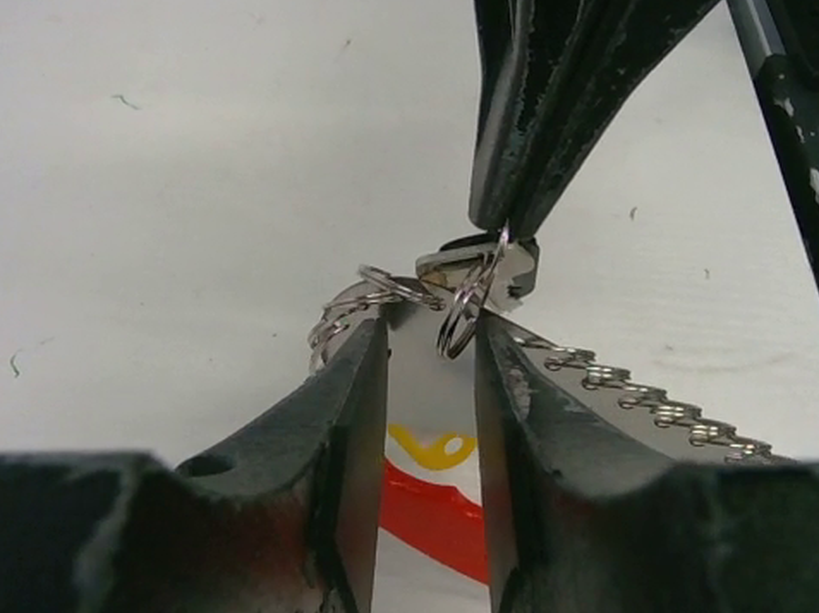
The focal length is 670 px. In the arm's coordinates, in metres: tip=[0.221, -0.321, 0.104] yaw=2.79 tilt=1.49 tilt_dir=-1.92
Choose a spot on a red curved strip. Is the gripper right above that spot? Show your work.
Red curved strip: at (454, 538)
Spot straight below the gripper: (429, 330)
Offset right in the picture ≈ 0.004 m
Offset up in the picture ≈ -0.026 m
Picture right, in the arm's axes = (cos(yaw), sin(yaw)) = (cos(2.79), sin(2.79)) = (-0.939, 0.344)
Picture up, in the arm's axes = (-sin(yaw), cos(yaw)) = (-0.344, -0.939)
Move = offset right × picture right + offset up × picture up = 0.004 × (-0.939, 0.344) + (-0.026) × (-0.344, -0.939) = (0.005, 0.026) m
Goal = tip + move = (0.221, -0.321) + (0.005, 0.026) = (0.226, -0.295) m
Length of the move = √(0.005² + 0.026²) = 0.026 m
Lined up (within 0.02 m)? 0.026 ≥ 0.02, so no
